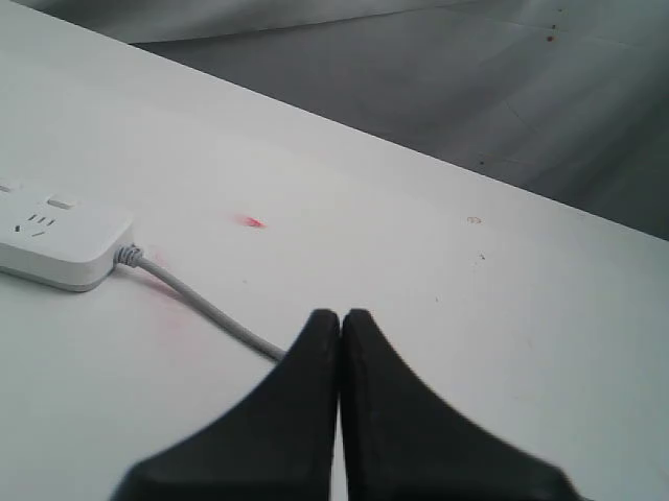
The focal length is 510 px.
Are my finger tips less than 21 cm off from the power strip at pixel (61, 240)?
No.

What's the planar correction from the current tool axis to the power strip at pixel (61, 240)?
Left by 17.8 cm / down by 5.3 cm.

